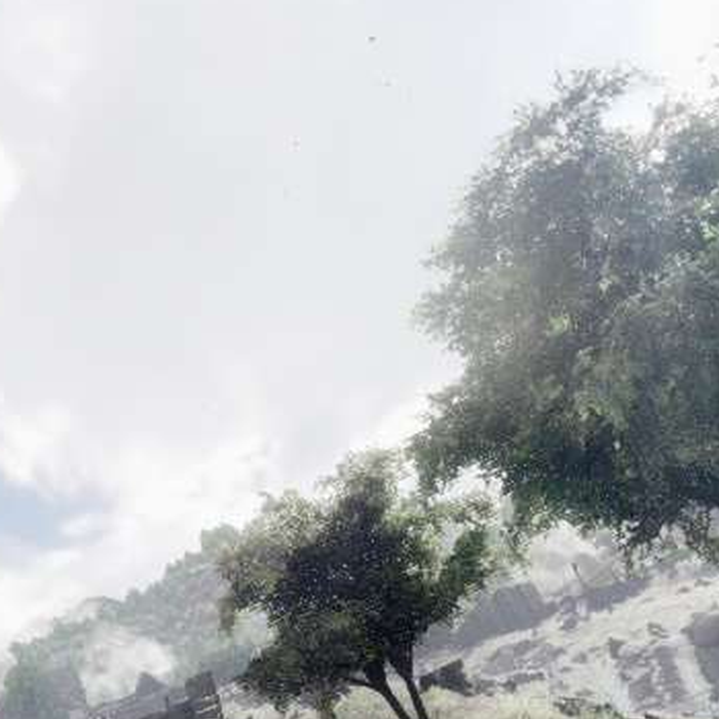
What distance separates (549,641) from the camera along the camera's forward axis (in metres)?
72.6

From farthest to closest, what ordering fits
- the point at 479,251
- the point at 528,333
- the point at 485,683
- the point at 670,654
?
the point at 485,683
the point at 670,654
the point at 479,251
the point at 528,333

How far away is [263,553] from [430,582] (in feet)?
15.9

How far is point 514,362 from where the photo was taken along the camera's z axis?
988 cm

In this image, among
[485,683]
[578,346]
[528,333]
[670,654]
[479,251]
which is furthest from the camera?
[485,683]

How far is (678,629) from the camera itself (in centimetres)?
5513

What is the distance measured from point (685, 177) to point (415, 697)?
15.4 metres

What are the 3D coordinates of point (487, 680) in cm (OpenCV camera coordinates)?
(1302, 3456, 7151)

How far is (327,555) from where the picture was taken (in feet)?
62.5

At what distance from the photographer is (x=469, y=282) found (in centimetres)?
1433

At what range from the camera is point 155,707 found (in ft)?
221

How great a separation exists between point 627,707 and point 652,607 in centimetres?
2257

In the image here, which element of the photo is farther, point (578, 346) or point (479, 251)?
point (479, 251)

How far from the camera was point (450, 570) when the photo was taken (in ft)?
59.8

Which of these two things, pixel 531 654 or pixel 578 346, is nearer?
pixel 578 346

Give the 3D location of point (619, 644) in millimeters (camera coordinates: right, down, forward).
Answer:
(20267, 23126, 55608)

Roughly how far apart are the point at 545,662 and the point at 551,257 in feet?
211

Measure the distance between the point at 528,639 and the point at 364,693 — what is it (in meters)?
49.3

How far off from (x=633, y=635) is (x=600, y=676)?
5.89m

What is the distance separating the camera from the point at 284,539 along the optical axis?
19525mm

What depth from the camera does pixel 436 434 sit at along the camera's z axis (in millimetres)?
13336

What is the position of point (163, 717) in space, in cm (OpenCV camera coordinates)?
(-895, 1622, 2798)
